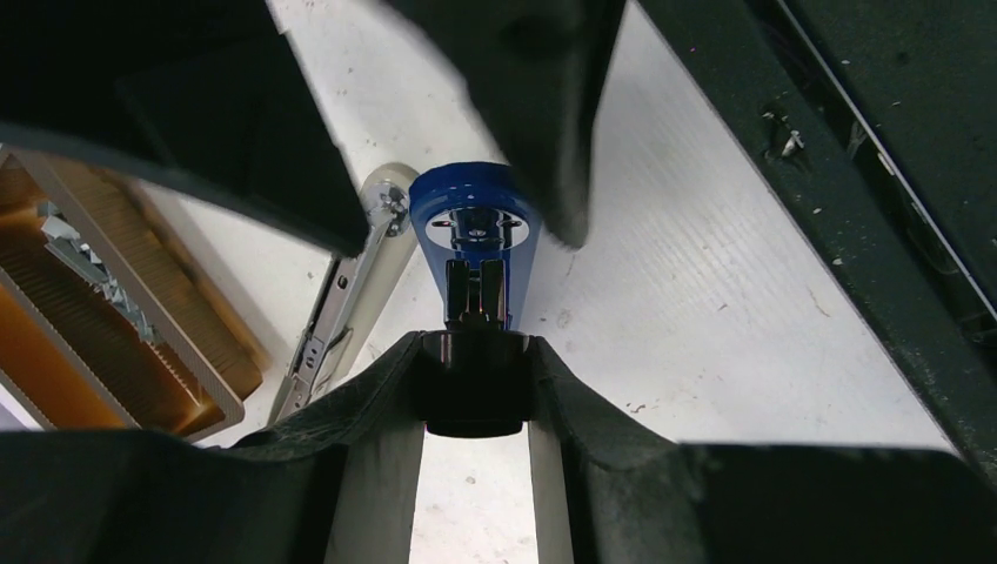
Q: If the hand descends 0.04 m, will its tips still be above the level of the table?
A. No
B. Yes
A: B.
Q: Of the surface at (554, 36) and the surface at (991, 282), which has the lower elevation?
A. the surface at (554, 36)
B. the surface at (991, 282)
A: B.
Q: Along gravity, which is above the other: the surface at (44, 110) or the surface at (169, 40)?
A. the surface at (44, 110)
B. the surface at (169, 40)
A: A.
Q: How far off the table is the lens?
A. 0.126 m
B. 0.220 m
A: B.
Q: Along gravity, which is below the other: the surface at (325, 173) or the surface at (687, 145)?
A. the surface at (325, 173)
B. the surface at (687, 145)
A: B.
